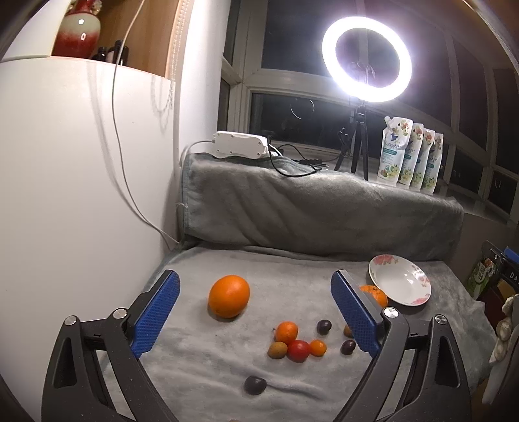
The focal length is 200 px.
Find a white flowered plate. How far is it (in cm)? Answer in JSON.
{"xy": [404, 283], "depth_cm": 36.3}
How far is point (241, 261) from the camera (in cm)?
43.7
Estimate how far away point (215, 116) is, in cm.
62.2
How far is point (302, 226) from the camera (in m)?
0.429
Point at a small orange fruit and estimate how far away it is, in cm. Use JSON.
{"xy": [287, 330], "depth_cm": 25.3}
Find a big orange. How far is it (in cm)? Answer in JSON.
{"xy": [229, 295], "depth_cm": 28.5}
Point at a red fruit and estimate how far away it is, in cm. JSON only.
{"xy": [298, 349], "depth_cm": 22.6}
